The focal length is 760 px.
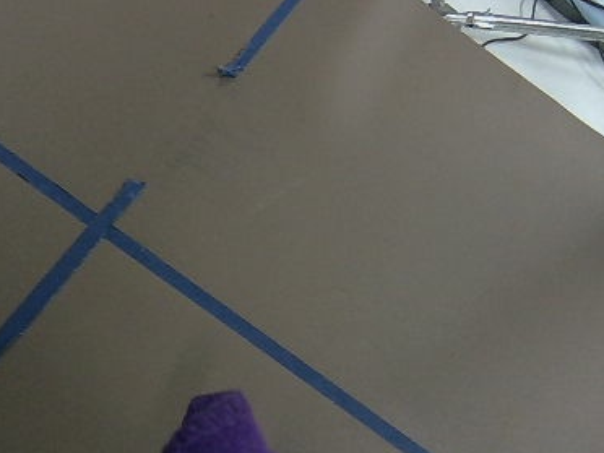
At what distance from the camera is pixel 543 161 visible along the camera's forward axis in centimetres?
63.7

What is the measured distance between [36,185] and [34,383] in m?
0.11

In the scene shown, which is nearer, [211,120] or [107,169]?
[107,169]

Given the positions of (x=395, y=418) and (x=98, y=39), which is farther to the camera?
(x=98, y=39)

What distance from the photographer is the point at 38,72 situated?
425 mm

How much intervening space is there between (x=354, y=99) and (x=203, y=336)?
0.24 metres

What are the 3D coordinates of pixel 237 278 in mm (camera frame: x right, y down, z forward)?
(-36, 29, 419)

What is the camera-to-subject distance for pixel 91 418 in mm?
336

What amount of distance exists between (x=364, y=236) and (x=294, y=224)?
0.05 m

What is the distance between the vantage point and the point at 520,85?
26.96 inches

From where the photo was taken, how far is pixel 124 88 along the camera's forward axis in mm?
451

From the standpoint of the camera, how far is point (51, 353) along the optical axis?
34.2 centimetres

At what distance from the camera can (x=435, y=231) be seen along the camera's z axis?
52.3cm

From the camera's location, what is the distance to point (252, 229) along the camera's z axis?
0.44 meters

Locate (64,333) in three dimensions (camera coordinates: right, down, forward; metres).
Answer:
(-0.112, 0.051, 0.350)

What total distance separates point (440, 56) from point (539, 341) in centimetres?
26.0

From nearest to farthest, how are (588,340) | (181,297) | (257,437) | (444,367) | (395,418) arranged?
(257,437), (181,297), (395,418), (444,367), (588,340)

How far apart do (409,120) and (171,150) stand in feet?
0.69

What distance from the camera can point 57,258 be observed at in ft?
1.21

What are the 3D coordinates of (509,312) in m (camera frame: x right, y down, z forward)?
(0.136, 0.057, 0.516)

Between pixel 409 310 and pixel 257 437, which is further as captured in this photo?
pixel 409 310

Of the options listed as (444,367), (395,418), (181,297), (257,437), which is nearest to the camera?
(257,437)

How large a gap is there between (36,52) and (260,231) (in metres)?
0.17
